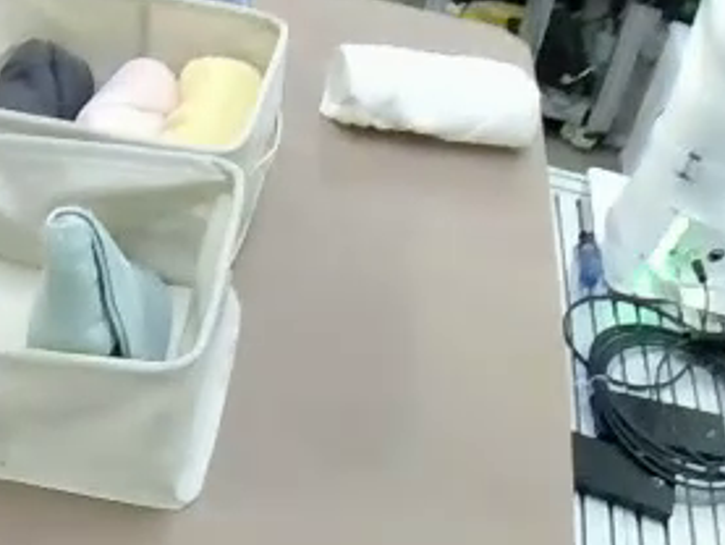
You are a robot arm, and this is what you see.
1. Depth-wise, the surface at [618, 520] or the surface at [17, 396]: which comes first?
Going with the surface at [17, 396].
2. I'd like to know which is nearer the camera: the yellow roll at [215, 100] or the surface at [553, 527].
The surface at [553, 527] is closer.
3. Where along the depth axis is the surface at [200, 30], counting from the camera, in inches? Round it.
Somewhere near 34 inches.
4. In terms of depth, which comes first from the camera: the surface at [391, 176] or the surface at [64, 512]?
The surface at [64, 512], it seems.
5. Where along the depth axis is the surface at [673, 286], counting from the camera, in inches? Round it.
It's roughly 44 inches from the lens.
